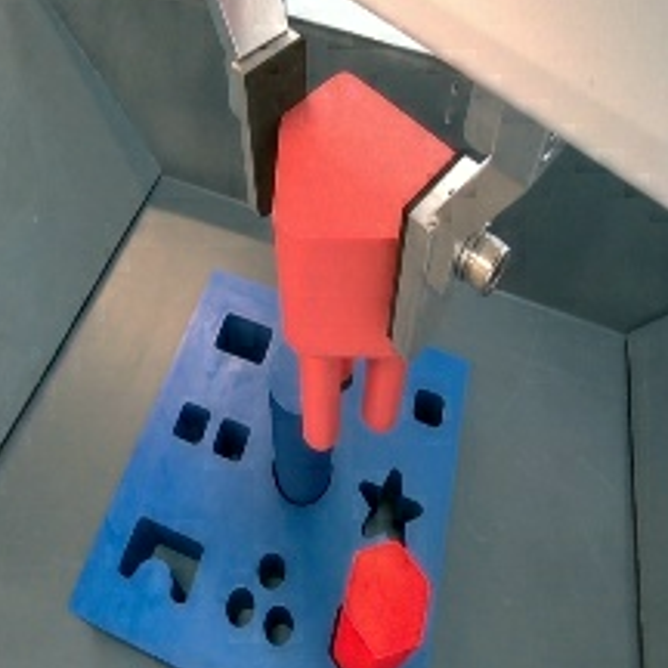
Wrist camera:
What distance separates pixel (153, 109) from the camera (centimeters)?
Pixel (153, 109) sits 51.2 centimeters from the camera.
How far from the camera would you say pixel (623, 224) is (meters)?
The camera is separated from pixel (623, 224) by 0.431 meters.
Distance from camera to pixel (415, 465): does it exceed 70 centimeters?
no
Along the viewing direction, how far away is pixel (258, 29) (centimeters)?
Pixel (258, 29) has a depth from the camera of 13.0 centimeters.
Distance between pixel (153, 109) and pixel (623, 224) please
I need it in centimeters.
From pixel (153, 109) to pixel (623, 224) it is 46.8 centimeters.
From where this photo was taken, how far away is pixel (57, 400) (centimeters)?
From the lens, pixel (57, 400) is about 41.8 centimeters away.
